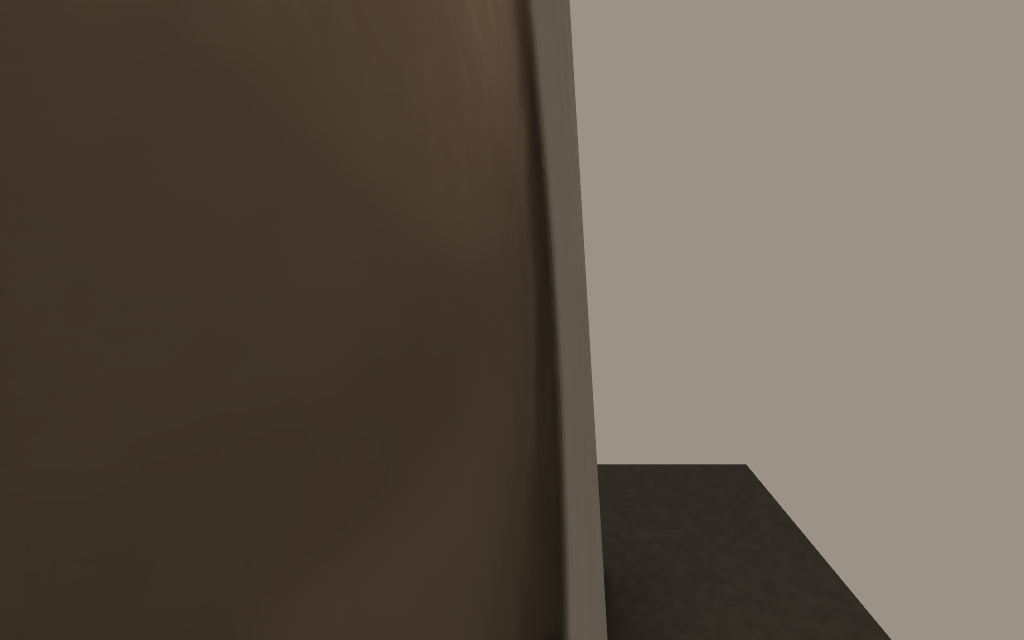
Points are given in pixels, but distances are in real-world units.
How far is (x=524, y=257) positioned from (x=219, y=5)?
49.3 centimetres

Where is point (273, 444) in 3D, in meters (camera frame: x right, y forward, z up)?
(-0.061, 0.111, -0.032)

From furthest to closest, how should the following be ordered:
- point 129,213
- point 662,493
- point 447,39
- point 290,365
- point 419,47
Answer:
point 662,493, point 447,39, point 419,47, point 290,365, point 129,213

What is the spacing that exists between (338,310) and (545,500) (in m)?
0.596

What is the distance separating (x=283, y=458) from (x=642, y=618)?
146.1cm

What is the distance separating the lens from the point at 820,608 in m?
1.227

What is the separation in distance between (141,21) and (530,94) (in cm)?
79.9

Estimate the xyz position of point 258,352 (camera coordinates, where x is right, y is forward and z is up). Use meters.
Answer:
(-0.063, 0.108, -0.008)

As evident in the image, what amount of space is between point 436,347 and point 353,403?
0.281 feet

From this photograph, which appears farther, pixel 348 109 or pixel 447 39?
pixel 447 39

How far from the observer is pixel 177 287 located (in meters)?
0.087

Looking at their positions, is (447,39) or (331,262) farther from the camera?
(447,39)

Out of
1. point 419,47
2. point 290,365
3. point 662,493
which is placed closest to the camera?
point 290,365

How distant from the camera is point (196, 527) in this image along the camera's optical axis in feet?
0.290

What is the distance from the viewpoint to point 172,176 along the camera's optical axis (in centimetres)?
8.8

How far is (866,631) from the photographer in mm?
1142

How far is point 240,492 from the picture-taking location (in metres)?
0.100

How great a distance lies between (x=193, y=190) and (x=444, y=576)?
0.210 m

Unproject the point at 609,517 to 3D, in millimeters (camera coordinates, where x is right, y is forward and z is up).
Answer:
(397, 1758, -805)

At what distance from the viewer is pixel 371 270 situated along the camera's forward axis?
0.167m

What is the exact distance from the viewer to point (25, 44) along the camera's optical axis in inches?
2.57

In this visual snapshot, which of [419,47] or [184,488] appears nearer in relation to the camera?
[184,488]

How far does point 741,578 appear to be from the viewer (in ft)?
4.482
